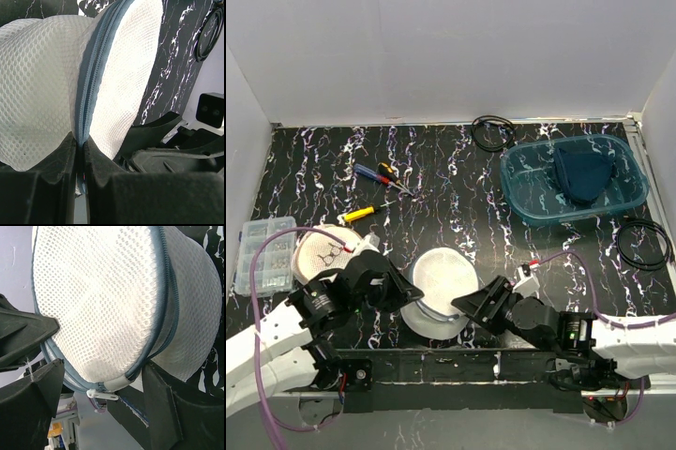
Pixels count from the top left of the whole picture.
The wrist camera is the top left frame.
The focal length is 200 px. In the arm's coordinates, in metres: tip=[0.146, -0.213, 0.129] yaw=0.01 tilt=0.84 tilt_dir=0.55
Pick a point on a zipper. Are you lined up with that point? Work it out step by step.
Zipper: pixel (88, 79)
Going straight down, the gripper lands at: (9, 94)
Error right in the picture ≈ -0.008 m (measured parallel to the ground, though from here the point appears right of the landing spot)
Error up in the picture ≈ 0.050 m
Picture right, in the arm's axes = (cos(yaw), sin(yaw)) = (cos(0.01), sin(0.01)) = (1.000, 0.010)
Picture up, in the arm's axes = (-sin(yaw), cos(yaw)) = (-0.010, 1.000)
Move = error right * picture right + error up * picture up = -0.008 * (1.000, 0.010) + 0.050 * (-0.010, 1.000) = (-0.009, 0.050) m
New position = tip + move = (0.146, -0.213) + (-0.009, 0.050) = (0.137, -0.163) m
Distance to move = sqrt((-0.009)^2 + 0.050^2) = 0.051 m
Lined up (within 0.02 m)? 0.051 >= 0.02, so no
